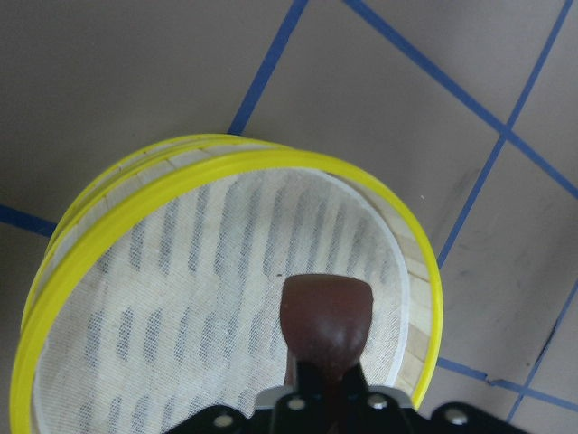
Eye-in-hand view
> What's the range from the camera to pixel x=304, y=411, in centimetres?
11.0
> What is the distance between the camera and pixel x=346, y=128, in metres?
0.333
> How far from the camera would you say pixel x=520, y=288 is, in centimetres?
47.4
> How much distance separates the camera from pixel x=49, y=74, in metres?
0.242
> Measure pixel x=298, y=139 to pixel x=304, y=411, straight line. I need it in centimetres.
23.5
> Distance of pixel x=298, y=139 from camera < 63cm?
Yes.
